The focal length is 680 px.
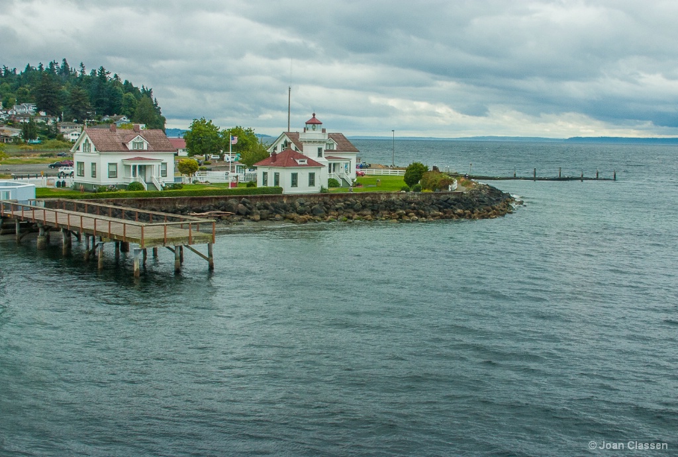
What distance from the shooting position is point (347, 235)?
1997 inches

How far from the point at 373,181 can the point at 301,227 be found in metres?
24.6

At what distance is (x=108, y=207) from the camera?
4406 cm

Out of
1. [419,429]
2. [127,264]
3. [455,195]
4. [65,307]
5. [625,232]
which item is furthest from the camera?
[455,195]

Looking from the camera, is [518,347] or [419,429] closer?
[419,429]

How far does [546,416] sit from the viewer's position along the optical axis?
19438 mm

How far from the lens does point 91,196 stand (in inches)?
2069

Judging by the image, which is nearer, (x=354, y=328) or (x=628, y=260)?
(x=354, y=328)

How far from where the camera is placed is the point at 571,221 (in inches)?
2430

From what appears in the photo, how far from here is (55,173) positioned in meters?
75.1

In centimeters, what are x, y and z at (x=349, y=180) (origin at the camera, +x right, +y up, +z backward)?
(112, 488, -6981)

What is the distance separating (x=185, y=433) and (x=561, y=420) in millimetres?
10390

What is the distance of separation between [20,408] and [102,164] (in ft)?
139

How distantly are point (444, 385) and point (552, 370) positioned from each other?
4.13 m

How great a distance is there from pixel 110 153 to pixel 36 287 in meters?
28.9

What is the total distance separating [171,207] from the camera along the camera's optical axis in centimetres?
5378

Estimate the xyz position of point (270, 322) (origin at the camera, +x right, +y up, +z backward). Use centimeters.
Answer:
(-275, -378, -2742)

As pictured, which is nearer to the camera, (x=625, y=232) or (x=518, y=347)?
(x=518, y=347)

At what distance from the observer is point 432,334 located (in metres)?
26.2

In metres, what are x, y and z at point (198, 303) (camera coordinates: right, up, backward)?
(-6.17, -3.31, -29.91)

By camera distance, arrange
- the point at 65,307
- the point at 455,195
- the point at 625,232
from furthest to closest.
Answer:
the point at 455,195 > the point at 625,232 > the point at 65,307

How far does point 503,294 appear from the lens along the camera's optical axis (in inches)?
1292

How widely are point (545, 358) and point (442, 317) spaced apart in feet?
18.2
